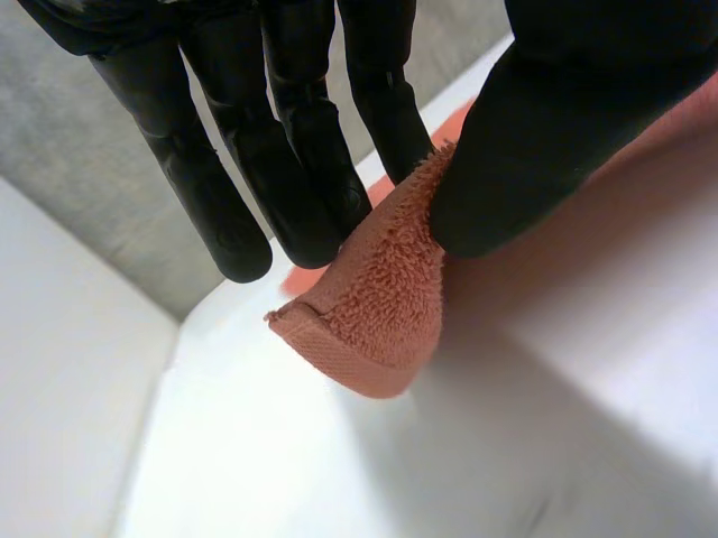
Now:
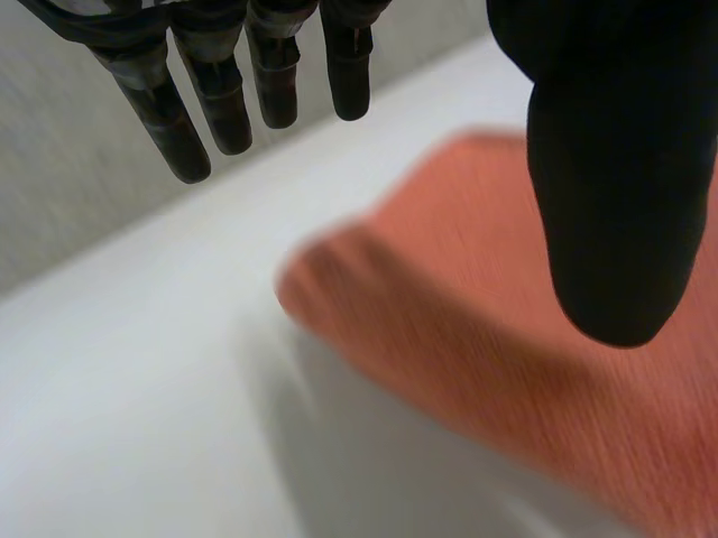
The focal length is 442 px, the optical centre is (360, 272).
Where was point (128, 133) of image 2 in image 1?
[338, 106]
